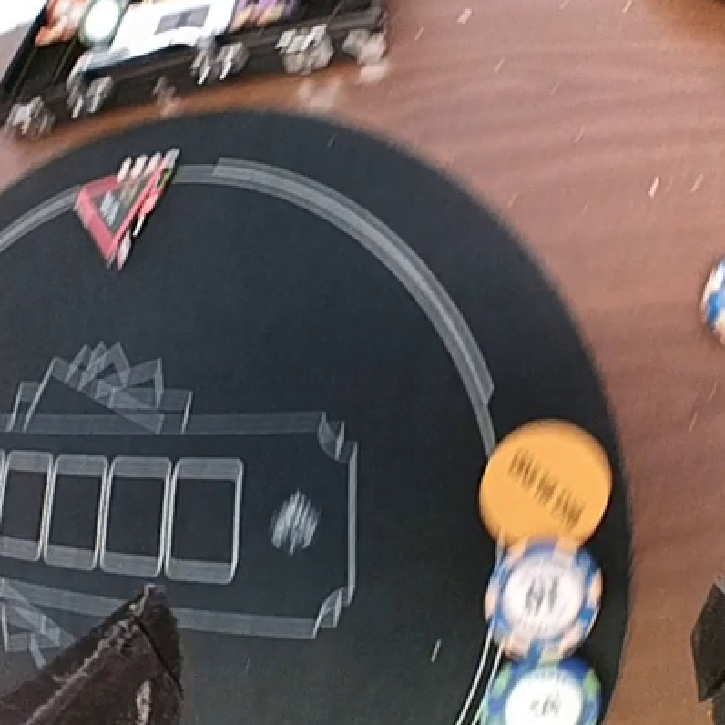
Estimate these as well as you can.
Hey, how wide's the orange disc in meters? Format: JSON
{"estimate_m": 0.050}
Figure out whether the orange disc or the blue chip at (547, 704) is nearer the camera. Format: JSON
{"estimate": "blue chip"}
